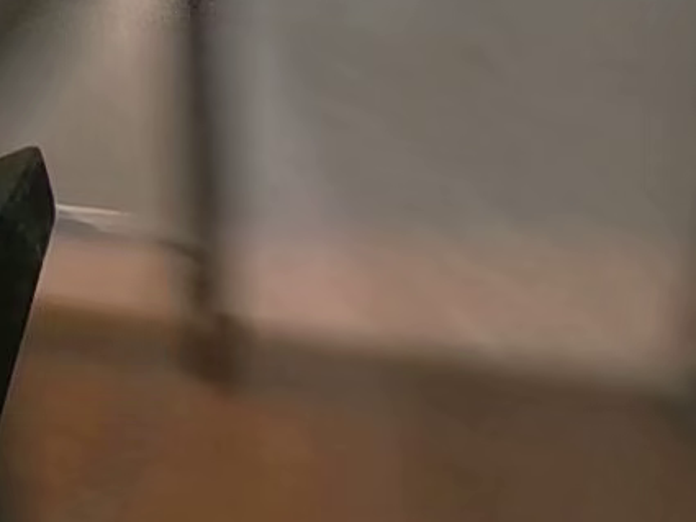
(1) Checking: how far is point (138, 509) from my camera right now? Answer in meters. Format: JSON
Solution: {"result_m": 0.876}
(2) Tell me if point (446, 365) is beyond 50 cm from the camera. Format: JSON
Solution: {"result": true}
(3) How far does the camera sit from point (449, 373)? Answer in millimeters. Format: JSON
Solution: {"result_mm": 1006}
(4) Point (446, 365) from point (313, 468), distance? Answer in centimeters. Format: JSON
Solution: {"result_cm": 17.4}
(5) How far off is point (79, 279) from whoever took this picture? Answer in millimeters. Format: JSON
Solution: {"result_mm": 1068}
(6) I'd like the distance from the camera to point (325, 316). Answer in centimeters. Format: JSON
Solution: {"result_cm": 105.0}
